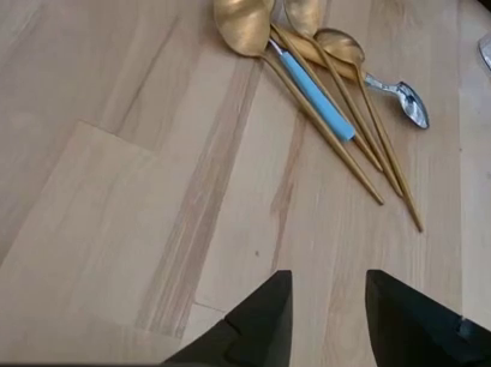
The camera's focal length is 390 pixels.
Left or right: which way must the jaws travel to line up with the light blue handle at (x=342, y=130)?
Right
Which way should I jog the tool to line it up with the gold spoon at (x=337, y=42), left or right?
Right
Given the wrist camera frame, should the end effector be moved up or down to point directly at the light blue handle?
Up
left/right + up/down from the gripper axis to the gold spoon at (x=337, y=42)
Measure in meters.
Right 0.028 metres and up 0.081 metres
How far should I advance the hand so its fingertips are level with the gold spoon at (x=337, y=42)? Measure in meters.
0.280 metres
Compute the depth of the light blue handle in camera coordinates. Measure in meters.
0.314 metres
